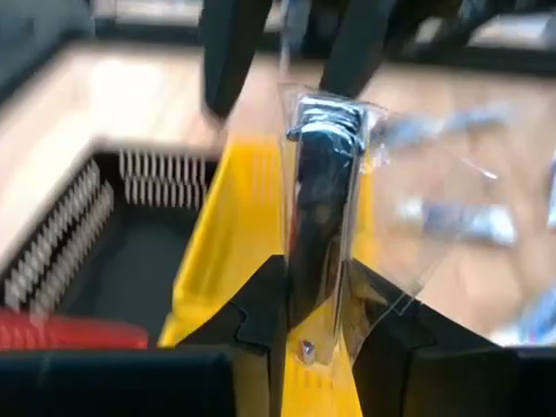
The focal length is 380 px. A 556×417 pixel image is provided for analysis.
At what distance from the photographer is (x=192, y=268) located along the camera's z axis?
22.3cm

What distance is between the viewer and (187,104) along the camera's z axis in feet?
1.45

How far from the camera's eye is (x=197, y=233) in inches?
9.32

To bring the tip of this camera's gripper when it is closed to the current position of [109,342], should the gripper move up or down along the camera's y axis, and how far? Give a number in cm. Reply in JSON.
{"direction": "down", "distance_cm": 4.8}

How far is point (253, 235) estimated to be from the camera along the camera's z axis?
1.013ft

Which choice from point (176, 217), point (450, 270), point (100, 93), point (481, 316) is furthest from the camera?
point (100, 93)

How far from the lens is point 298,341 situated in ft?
0.30

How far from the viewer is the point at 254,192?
0.33 meters

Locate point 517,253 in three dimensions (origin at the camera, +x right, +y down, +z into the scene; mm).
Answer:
(198, 37, 307)

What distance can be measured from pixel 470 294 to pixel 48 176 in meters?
0.38

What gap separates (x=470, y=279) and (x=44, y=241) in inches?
12.26

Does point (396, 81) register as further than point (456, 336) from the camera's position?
Yes

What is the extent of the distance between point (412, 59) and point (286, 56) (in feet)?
0.57

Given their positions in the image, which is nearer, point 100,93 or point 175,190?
point 175,190

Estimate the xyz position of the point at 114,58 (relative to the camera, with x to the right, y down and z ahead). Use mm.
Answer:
(-226, -206, 516)

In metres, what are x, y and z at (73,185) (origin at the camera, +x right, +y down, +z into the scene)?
(-0.154, -0.017, 0.281)

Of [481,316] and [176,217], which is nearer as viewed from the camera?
[481,316]

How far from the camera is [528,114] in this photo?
453 mm

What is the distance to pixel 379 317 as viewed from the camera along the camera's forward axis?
7.0 cm

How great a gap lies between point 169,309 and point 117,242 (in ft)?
0.27

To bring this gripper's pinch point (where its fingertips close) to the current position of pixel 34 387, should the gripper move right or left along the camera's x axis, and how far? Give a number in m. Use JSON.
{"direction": "left", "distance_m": 0.034}

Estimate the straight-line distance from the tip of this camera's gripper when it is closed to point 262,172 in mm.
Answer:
215

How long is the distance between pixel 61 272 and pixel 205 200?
0.12m

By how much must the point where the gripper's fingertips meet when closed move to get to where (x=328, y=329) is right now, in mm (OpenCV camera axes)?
(2, 10, -17)

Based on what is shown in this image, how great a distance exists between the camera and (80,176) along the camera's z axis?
0.945 feet

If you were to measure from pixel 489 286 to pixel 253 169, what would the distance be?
8.17 inches

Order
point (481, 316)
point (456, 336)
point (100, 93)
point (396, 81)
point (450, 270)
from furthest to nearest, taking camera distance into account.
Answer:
point (396, 81)
point (100, 93)
point (450, 270)
point (481, 316)
point (456, 336)
